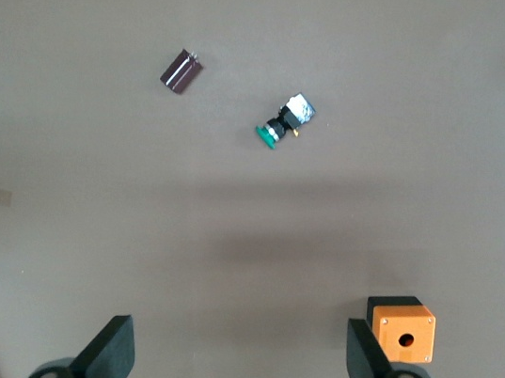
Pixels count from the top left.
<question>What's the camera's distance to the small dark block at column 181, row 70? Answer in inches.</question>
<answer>~18.6 in</answer>
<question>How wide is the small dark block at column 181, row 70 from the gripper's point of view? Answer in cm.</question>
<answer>~3.4 cm</answer>
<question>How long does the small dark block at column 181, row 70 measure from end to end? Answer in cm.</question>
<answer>~5.6 cm</answer>
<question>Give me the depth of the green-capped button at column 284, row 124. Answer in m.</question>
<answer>~0.487 m</answer>
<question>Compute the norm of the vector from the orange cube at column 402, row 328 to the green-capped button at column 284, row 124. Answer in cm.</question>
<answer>~32.6 cm</answer>
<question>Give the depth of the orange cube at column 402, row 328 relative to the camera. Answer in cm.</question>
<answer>~50.4 cm</answer>
